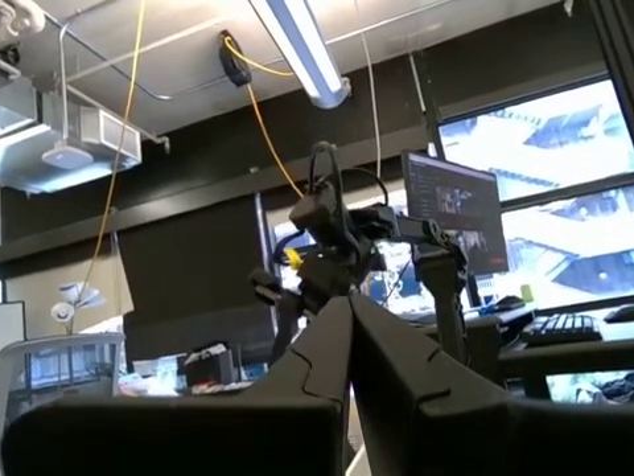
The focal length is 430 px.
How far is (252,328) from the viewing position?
3612 millimetres

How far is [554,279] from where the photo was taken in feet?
11.12

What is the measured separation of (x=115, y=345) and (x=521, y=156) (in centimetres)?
320.2

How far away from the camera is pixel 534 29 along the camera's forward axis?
3.37 m

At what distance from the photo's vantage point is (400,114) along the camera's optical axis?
355.1cm

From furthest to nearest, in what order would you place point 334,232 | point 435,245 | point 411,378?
1. point 435,245
2. point 334,232
3. point 411,378

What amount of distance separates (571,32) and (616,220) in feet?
4.80

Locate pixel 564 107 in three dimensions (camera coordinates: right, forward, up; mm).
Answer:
(1913, 3372, 1007)

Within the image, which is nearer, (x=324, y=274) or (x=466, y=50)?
(x=324, y=274)

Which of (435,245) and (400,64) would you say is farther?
(400,64)

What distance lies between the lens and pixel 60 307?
3.02 metres

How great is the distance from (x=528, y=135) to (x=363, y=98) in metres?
1.34

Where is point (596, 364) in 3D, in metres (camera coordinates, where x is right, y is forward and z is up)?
(0.627, 0.974, -0.284)

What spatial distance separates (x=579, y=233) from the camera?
3.37 m

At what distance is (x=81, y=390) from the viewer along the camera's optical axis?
1.40 meters

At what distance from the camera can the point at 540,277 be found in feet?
11.19

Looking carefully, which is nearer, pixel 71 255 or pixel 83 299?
pixel 83 299

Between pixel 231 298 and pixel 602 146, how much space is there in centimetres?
317.7

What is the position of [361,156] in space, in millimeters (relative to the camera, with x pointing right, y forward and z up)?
(364, 3584, 675)

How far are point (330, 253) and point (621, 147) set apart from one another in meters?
3.60

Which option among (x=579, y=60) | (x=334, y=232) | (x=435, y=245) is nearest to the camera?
(x=334, y=232)

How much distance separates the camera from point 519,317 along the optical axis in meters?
1.26

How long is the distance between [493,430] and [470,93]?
3.80m
